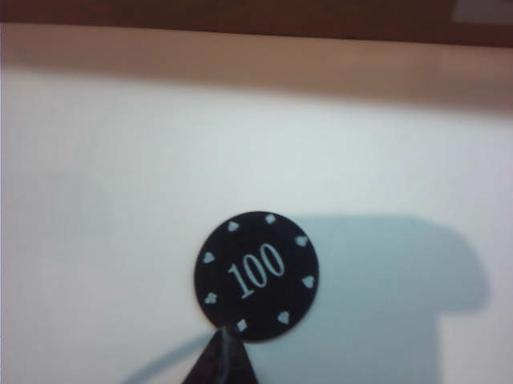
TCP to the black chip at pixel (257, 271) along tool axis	0.020 m
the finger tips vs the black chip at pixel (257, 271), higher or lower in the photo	lower
